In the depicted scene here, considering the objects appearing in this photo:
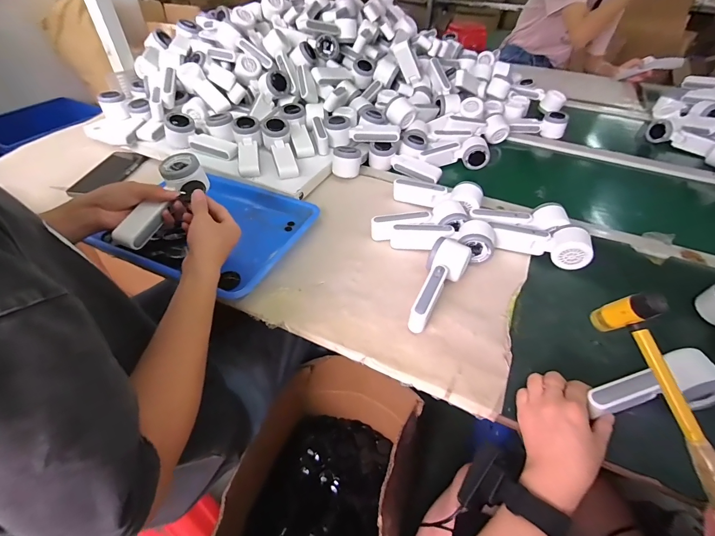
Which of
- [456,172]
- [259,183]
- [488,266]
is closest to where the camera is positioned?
[488,266]

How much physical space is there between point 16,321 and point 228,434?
1.254 feet

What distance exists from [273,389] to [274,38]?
819 millimetres

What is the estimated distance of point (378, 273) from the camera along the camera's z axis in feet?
1.87

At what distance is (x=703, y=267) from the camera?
1.921 feet

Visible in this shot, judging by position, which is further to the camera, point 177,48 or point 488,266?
point 177,48

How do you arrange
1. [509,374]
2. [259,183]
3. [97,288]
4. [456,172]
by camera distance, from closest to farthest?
[97,288] → [509,374] → [259,183] → [456,172]

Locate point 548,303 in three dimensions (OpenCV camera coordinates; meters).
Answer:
(0.293, 0.055, 0.540)

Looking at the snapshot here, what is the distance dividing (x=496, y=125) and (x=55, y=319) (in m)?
0.93

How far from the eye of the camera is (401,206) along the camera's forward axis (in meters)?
0.69

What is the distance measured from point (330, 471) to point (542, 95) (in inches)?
47.15

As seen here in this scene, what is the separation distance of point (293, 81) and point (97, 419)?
822 millimetres

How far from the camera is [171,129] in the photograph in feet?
2.44

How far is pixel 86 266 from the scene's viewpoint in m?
0.34

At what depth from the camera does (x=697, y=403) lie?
41.0 centimetres

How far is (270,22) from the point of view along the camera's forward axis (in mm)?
953

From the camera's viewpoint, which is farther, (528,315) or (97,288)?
(528,315)

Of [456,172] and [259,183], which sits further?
[456,172]

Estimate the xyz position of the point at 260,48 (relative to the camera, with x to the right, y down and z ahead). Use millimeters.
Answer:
(-242, -546, 878)

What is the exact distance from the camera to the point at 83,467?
0.780 ft

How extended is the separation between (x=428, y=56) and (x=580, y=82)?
0.84 metres

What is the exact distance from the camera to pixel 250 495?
812 mm

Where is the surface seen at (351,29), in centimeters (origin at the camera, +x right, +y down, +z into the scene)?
(-1.7, -64.2, 95.0)
